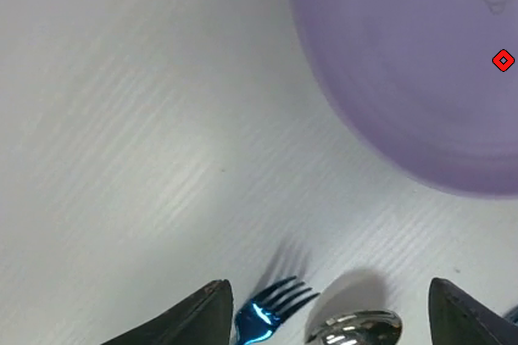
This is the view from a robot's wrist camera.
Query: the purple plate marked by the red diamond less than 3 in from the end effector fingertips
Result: No
